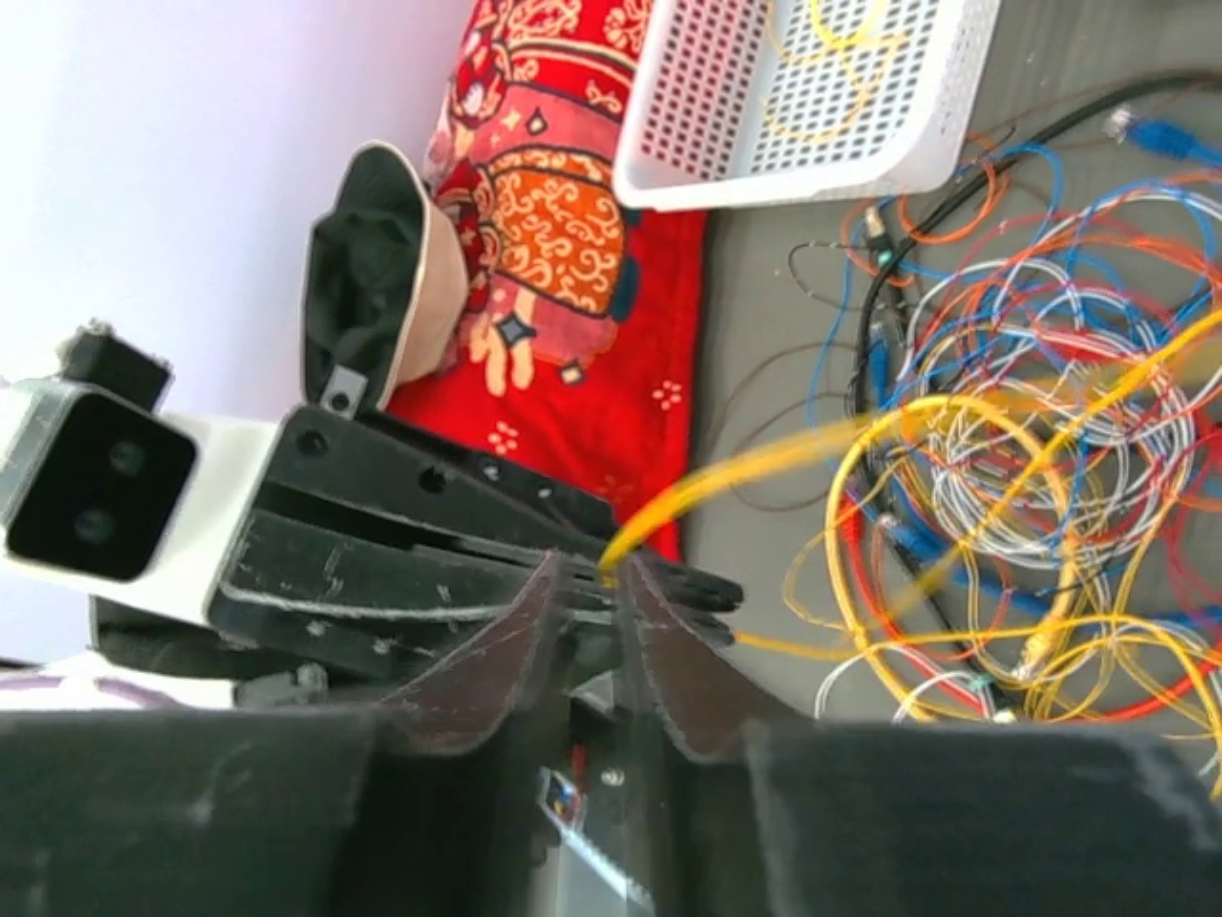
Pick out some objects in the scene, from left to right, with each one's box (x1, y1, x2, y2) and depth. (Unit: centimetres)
1. red patterned cloth: [390, 0, 706, 518], 58.4 cm
2. white plastic basket: [615, 0, 1001, 210], 60.8 cm
3. red cable: [838, 497, 985, 714], 48.8 cm
4. blue ethernet cable: [1104, 107, 1222, 168], 37.8 cm

